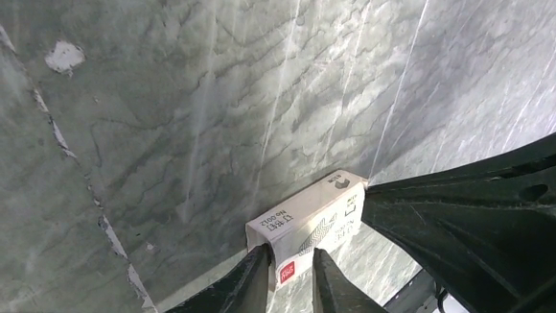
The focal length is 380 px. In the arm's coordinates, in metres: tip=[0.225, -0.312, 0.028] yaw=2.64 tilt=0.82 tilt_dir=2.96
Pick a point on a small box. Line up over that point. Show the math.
Small box: at (320, 217)
Going straight down, the gripper lands at: (288, 252)
Gap right in the picture ≈ 0.018 m
Gap up in the picture ≈ 0.008 m
Picture right, in the arm's axes = (cos(yaw), sin(yaw)) = (cos(2.64), sin(2.64)) = (-0.877, 0.481)
Picture up, in the arm's axes = (-sin(yaw), cos(yaw)) = (-0.481, -0.877)
Move = gap right × picture right + gap up × picture up = 0.018 × (-0.877, 0.481) + 0.008 × (-0.481, -0.877) = (-0.020, 0.002) m
New position = tip + move = (0.225, -0.312) + (-0.020, 0.002) = (0.205, -0.310) m
Length of the move = √((-0.020)² + 0.002²) = 0.02010 m
Already lined up (within 0.02 m)? 0.02010 ≥ 0.02, so no
